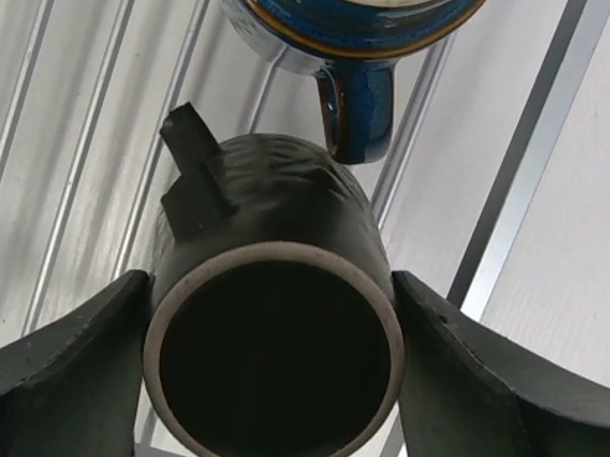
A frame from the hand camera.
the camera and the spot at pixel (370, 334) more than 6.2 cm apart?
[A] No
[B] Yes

B

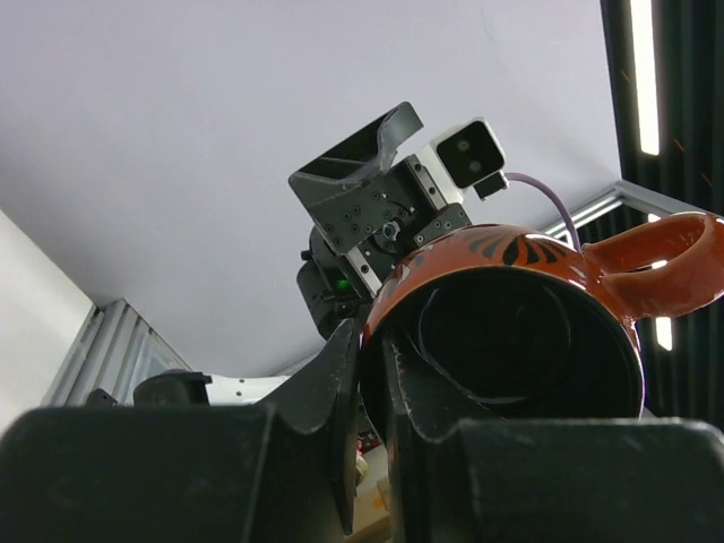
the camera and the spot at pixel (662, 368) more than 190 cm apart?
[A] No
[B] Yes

B

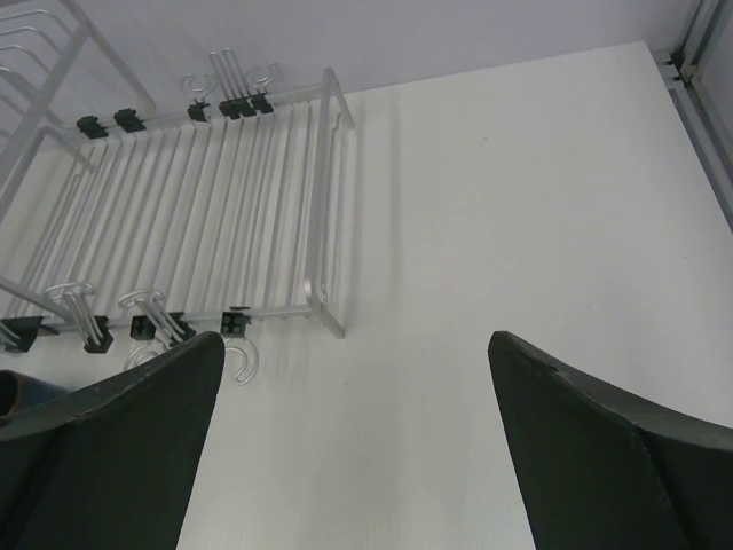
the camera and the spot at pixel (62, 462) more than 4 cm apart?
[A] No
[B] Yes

B

